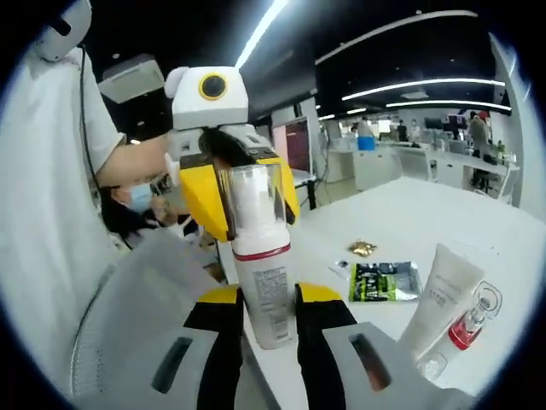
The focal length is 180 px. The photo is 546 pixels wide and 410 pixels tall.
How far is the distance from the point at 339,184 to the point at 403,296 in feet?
11.404

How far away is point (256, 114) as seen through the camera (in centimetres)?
84.5

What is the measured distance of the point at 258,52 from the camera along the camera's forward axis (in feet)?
2.101

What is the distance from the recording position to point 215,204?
8.4 centimetres

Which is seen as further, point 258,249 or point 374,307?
point 374,307

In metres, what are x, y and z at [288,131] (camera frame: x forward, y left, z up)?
(0.759, -0.085, 0.330)

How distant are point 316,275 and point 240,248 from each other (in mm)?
337

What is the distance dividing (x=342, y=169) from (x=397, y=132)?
2.252 metres

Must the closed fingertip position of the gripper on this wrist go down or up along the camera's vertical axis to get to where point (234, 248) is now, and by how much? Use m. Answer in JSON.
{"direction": "up", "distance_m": 0.035}

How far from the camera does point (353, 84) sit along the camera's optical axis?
3.623 m

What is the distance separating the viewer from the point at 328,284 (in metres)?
0.332

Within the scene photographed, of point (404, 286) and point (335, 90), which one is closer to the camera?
point (404, 286)

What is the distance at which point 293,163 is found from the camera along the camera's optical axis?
2.569ft

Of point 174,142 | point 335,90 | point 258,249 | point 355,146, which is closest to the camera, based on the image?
point 258,249

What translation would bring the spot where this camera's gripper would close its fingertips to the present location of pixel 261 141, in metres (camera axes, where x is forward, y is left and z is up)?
(0.019, 0.018, 0.110)

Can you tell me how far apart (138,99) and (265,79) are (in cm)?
344.4

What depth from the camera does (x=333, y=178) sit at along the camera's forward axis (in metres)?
3.584

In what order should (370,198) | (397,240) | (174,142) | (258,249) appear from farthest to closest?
1. (370,198)
2. (397,240)
3. (174,142)
4. (258,249)

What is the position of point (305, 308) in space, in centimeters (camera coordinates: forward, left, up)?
(7.7, -1.8, -5.0)

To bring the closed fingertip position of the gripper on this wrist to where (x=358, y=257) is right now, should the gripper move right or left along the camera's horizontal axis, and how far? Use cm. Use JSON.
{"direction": "right", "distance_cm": 20.4}

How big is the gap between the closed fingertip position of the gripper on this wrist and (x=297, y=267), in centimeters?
30.0

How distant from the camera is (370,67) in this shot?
2.605m

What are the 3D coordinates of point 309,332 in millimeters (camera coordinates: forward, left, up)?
(60, -16, -52)

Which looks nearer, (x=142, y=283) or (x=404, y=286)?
(x=142, y=283)

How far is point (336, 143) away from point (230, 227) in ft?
12.594

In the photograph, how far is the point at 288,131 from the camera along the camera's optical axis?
0.758m

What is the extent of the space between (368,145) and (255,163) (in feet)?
10.539
